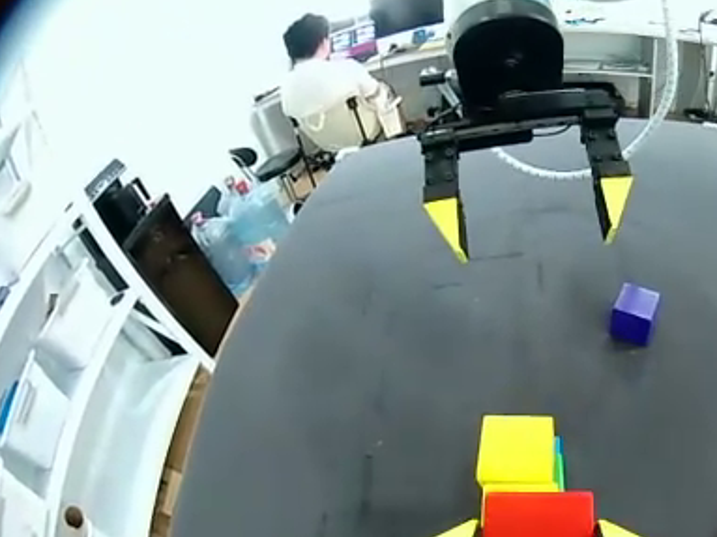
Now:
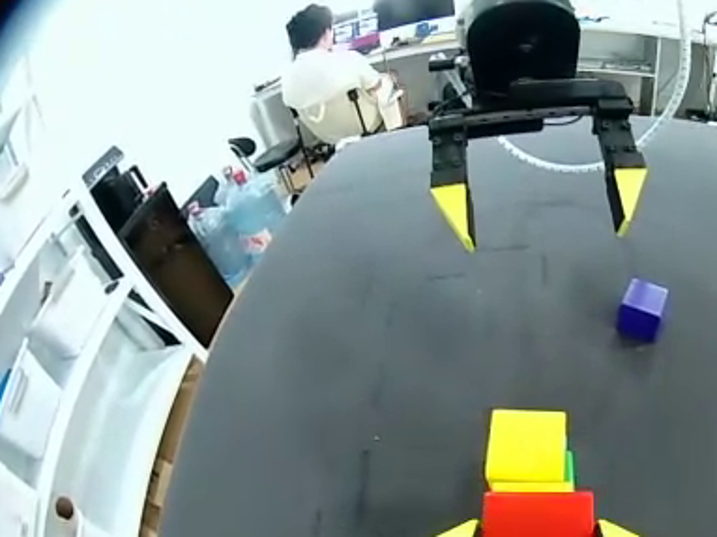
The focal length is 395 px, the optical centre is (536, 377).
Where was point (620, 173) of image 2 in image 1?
[606, 181]
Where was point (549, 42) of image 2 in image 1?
[533, 56]
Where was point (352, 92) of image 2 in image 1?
[351, 100]
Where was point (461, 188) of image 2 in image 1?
[452, 202]
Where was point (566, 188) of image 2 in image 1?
[560, 193]
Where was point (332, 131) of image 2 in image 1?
[332, 140]
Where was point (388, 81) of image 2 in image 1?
[386, 88]
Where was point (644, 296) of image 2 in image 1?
[636, 300]
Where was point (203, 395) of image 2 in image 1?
[210, 404]
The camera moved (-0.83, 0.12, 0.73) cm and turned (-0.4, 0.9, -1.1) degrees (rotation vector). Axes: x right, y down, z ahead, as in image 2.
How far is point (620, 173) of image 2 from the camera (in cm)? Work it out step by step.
Same point in image 1: (606, 181)
Lens distortion: too large to triangulate
Estimated depth ~ 20.7 cm
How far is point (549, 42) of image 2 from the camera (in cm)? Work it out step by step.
Same point in image 1: (533, 56)
Lens distortion: too large to triangulate
Estimated depth ~ 17.2 cm
